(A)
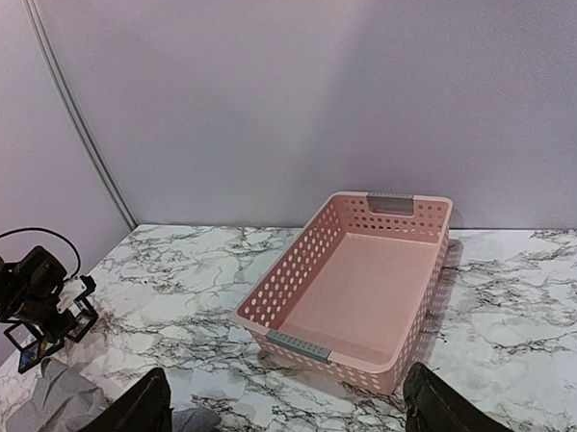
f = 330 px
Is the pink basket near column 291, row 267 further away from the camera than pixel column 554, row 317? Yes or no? Yes
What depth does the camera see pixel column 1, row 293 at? 36.0 centimetres
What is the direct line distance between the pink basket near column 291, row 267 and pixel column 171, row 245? 40.5 centimetres
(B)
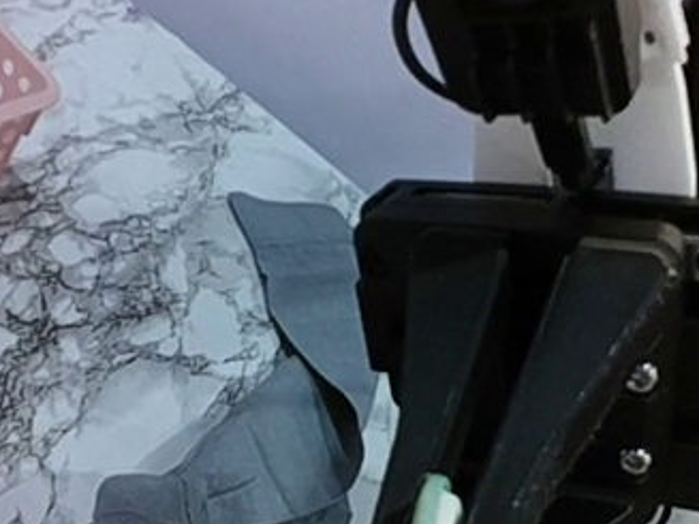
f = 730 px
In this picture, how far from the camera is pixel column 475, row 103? 12.7 centimetres
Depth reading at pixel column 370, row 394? 45.6 centimetres
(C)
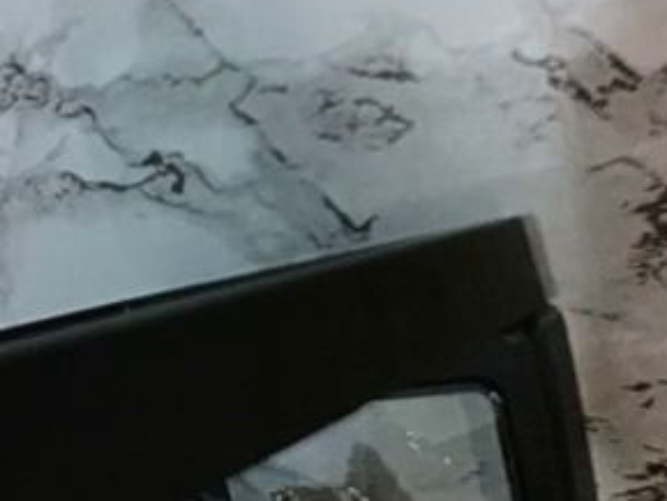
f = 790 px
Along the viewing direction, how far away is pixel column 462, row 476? 9.7 centimetres
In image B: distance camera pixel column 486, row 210 14.9 centimetres
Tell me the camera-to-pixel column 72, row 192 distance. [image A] 78.1 centimetres
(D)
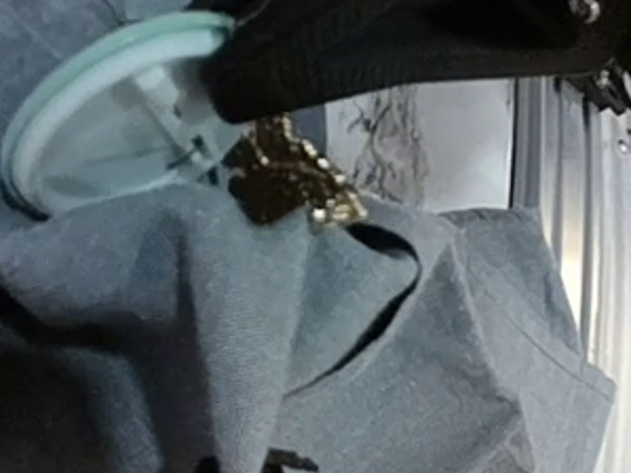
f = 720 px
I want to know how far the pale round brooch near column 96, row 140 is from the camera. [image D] 9.6 centimetres
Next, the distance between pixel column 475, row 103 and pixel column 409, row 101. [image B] 56.2 centimetres
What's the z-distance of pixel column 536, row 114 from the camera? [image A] 34.7 centimetres
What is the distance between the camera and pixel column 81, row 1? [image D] 14.3 centimetres
